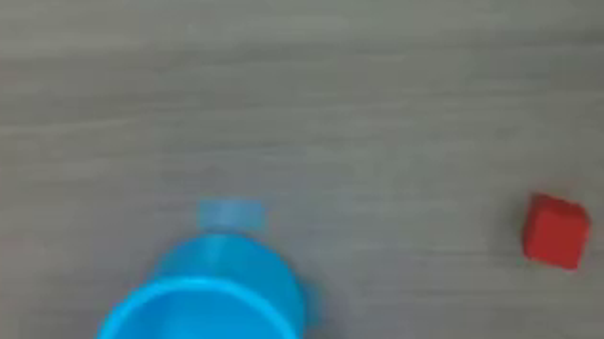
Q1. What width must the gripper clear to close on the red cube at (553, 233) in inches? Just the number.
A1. 1.1

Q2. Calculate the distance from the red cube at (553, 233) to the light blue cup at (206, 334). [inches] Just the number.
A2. 7.3

